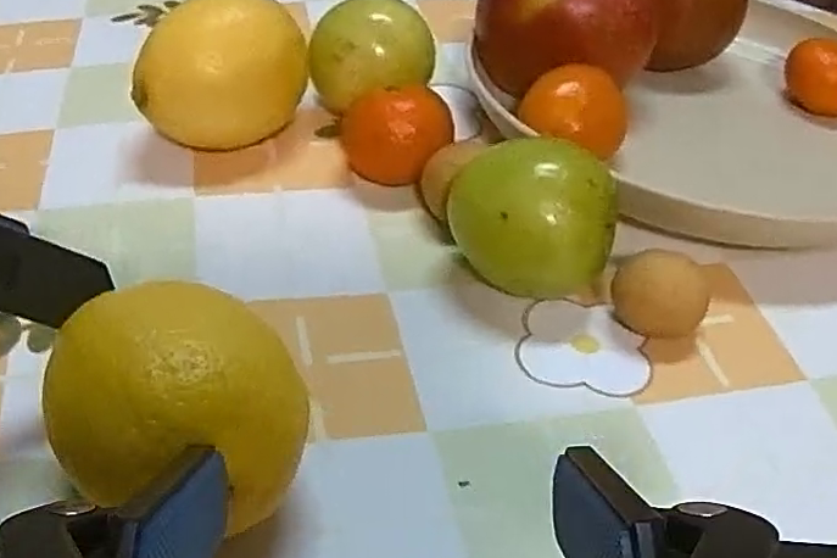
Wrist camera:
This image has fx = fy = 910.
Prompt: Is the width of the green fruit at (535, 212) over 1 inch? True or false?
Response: True.

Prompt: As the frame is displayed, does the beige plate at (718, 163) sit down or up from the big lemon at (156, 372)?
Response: up

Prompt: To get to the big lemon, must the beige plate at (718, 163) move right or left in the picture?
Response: left

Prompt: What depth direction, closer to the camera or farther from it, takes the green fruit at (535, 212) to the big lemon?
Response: closer

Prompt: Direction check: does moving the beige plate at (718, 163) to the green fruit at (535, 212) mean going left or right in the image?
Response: left

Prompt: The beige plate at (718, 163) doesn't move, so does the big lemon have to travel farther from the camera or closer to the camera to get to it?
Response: farther

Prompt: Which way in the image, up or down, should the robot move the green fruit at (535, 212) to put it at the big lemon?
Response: down

